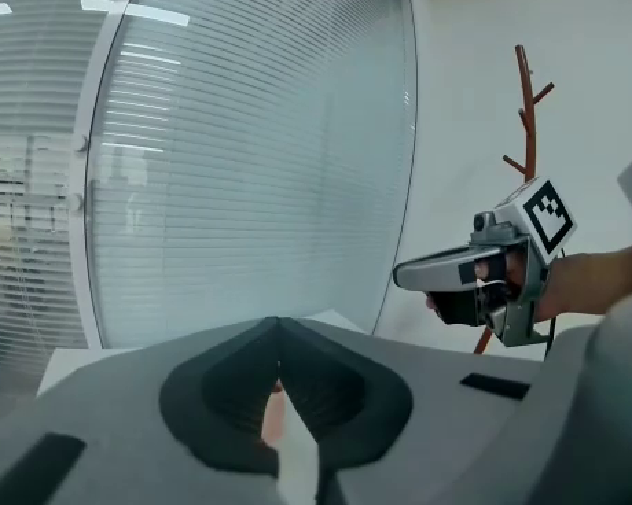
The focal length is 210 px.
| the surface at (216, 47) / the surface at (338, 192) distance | 52.1 centimetres |
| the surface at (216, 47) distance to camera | 28.2 centimetres |
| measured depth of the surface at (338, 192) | 64.0 centimetres |
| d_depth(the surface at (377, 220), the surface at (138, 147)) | 54.8 centimetres |
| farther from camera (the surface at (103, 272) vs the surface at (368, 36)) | the surface at (368, 36) |
